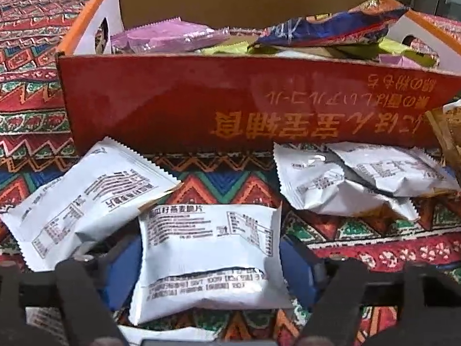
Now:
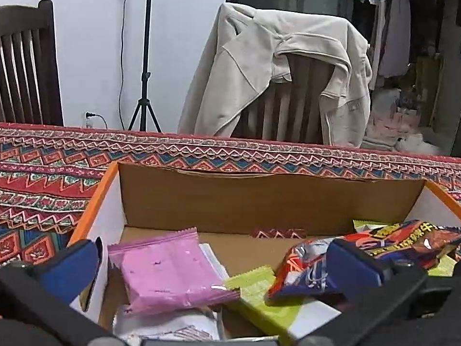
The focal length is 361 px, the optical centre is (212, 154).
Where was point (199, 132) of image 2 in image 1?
hidden
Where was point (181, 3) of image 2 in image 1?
out of view
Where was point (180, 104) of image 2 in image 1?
out of view
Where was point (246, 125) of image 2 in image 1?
out of view
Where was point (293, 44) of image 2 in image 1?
out of view
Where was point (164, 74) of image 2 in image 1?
out of view
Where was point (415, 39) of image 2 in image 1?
out of view
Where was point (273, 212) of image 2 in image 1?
[247, 13]
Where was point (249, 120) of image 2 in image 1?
out of view
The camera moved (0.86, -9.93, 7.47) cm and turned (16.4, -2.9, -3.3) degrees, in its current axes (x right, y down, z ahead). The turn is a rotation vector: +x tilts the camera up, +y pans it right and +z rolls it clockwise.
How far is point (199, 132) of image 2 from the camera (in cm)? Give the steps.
Match in image 1: hidden, so can't triangulate
Estimated depth ~ 111.8 cm
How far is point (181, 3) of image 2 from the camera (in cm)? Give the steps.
Match in image 1: out of view, so can't triangulate
Estimated depth ~ 165.0 cm
